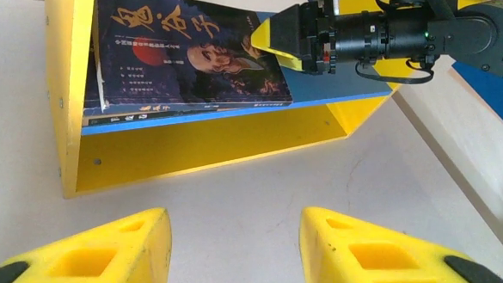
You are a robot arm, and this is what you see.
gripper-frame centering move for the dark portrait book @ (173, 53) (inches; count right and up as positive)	[-2.5, -1.6]
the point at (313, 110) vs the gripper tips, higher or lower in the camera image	higher
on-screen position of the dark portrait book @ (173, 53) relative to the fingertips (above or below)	above
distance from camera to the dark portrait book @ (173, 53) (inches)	14.1
